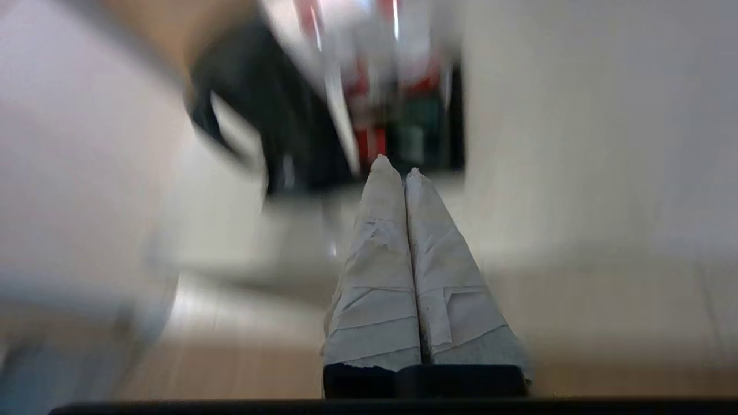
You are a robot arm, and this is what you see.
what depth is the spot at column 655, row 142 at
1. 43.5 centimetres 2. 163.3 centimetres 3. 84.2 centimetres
1
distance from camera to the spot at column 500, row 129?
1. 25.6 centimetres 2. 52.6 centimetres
2
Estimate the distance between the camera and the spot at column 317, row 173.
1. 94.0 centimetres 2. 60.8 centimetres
2
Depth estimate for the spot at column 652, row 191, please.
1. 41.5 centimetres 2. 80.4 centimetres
1
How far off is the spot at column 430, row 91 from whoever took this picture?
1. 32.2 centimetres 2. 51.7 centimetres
2
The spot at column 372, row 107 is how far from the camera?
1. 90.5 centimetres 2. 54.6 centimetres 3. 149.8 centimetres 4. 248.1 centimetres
2
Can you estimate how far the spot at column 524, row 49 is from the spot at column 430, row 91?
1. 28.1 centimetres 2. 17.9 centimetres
2
